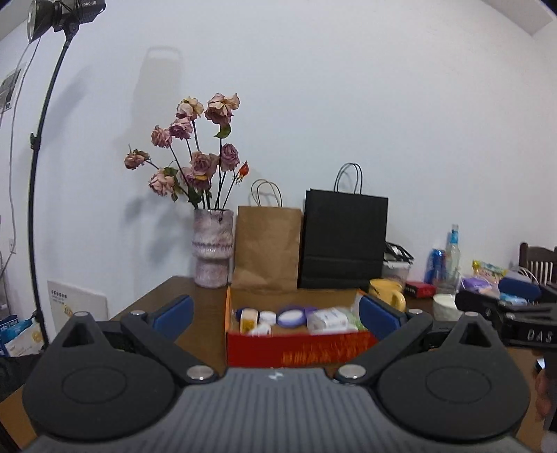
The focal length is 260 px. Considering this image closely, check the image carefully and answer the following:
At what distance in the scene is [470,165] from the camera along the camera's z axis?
0.831 meters

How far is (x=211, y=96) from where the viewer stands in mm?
828

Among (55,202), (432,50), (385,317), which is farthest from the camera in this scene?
(55,202)

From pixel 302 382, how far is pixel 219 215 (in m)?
0.717

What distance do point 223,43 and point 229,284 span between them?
90.7 cm

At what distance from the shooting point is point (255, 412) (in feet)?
0.151

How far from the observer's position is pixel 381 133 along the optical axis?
2.730 ft

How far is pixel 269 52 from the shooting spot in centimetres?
80.9

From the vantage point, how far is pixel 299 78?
81.8 cm

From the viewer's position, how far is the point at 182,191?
721 millimetres

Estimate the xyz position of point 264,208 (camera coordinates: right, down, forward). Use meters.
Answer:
(-0.042, -0.077, 0.815)

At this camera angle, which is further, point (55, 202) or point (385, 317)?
point (55, 202)

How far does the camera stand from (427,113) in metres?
0.819

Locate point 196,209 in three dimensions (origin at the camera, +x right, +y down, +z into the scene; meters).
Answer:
(-0.243, -0.068, 0.753)

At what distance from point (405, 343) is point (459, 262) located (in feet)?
3.492

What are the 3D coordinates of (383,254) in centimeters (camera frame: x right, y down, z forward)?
(32.3, 6.8, 75.1)

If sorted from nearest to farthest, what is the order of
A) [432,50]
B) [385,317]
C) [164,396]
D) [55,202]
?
[164,396]
[385,317]
[432,50]
[55,202]

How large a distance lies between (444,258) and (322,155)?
0.584 metres

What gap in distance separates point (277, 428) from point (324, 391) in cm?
1.6

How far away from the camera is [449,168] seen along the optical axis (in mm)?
836

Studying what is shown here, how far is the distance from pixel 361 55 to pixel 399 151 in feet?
1.362

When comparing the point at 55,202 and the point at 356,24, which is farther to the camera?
the point at 55,202

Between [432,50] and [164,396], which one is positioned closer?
[164,396]
